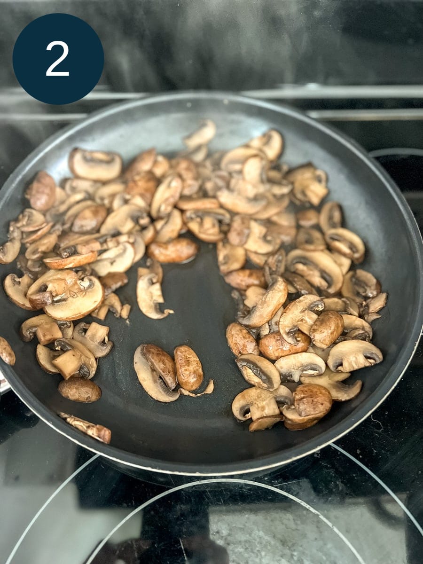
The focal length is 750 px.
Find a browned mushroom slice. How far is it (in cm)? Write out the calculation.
Position in the image: (316, 269)
Edges: (288, 253), (341, 284)
Size in pixels = sqrt((341 - 288)**2 + (284 - 253)**2) = 61 px
Real size ~ 4.3 cm
Depth = focal length * real size / size in pixels = 750 * 4.3 / 61 = 52.9 cm
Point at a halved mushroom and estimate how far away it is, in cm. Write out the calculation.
Position in the image: (335, 384)
Edges: (301, 376), (359, 391)
Size in pixels = sqrt((359 - 301)**2 + (391 - 376)**2) = 60 px
Real size ~ 3.7 cm
Depth = focal length * real size / size in pixels = 750 * 3.7 / 60 = 46.2 cm
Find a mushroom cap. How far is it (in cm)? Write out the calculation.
Position in the image: (152, 379)
Edges: (133, 354), (168, 402)
Size in pixels = sqrt((168 - 133)**2 + (402 - 354)**2) = 59 px
Real size ~ 3.7 cm
Depth = focal length * real size / size in pixels = 750 * 3.7 / 59 = 47.0 cm
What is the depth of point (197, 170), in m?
0.556
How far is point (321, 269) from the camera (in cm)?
51.2
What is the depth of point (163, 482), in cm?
43.9
